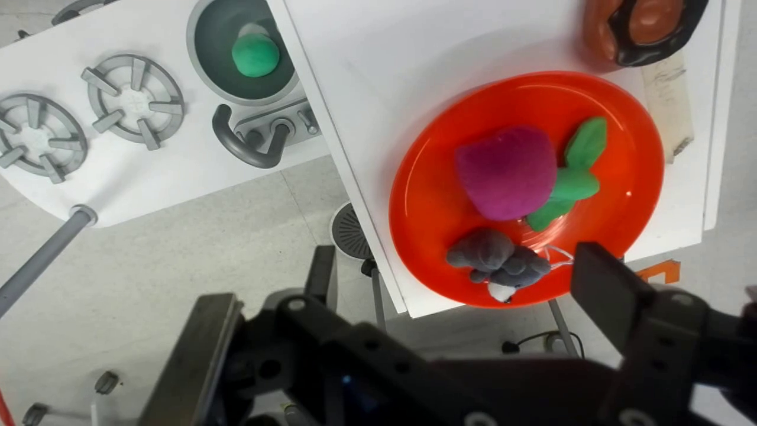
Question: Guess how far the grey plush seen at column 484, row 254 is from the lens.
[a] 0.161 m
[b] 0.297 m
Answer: [b]

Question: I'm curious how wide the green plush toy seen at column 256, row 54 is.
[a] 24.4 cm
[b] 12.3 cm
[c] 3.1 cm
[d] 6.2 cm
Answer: [d]

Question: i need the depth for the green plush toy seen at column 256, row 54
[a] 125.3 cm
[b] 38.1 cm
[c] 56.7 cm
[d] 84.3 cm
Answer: [c]

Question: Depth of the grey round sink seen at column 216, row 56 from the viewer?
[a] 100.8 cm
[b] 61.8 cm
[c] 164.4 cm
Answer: [b]

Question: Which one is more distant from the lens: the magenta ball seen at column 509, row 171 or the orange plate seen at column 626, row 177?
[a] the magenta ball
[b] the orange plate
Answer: [b]

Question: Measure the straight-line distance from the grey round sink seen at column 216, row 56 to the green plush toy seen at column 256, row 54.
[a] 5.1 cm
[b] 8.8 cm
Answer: [b]

